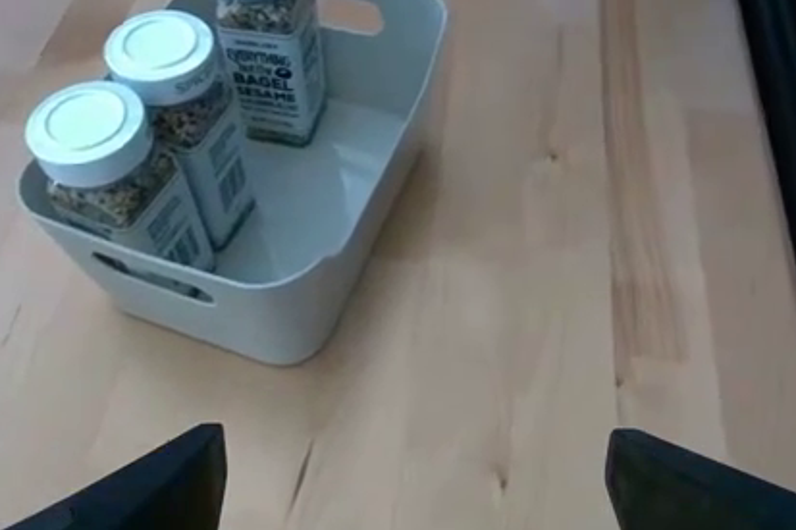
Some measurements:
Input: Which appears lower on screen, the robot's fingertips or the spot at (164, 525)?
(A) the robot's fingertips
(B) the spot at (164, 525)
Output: (B)
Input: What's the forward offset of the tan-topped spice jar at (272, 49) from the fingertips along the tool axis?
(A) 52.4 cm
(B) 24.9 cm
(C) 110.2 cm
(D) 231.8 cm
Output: (B)
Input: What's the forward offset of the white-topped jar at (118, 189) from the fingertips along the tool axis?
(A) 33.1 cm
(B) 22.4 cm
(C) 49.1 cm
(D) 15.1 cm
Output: (D)
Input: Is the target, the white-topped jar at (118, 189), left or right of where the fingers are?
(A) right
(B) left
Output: (B)
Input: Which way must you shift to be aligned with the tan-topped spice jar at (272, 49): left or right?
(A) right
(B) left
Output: (B)
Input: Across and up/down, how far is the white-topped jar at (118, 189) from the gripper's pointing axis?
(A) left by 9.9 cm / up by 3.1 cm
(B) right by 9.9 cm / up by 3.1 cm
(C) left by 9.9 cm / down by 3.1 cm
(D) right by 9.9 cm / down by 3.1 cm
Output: (A)
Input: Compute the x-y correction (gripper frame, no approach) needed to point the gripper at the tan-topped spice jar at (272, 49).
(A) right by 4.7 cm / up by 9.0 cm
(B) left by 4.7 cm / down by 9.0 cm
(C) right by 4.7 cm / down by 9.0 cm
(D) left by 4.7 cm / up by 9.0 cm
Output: (D)
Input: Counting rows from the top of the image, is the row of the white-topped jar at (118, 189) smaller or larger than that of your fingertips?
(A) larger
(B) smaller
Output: (B)
